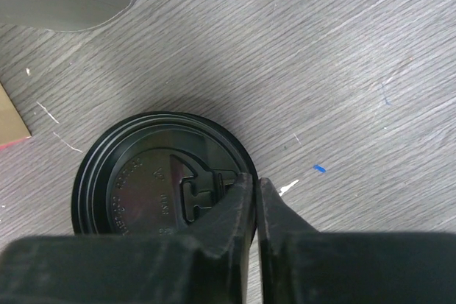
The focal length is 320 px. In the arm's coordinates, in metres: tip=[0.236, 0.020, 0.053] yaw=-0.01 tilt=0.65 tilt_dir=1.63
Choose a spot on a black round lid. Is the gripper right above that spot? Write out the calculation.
Black round lid: pixel (162, 164)
Going straight down, the gripper lands at: (258, 160)
Offset right in the image ≈ -0.050 m
Offset up in the image ≈ 0.002 m
Image right, in the arm's axes = (cos(yaw), sin(yaw)) = (cos(-0.01), sin(-0.01)) = (1.000, -0.010)
Image up, in the arm's axes = (-sin(yaw), cos(yaw)) = (0.010, 1.000)
Move = offset right * image right + offset up * image up = -0.050 * (1.000, -0.010) + 0.002 * (0.010, 1.000) = (-0.050, 0.003) m
Goal = tip + move = (0.236, 0.020) + (-0.050, 0.003) = (0.186, 0.023) m
Distance to move = sqrt((-0.050)^2 + 0.003^2) = 0.050 m
Lined up (within 0.02 m)? 0.050 >= 0.02, so no
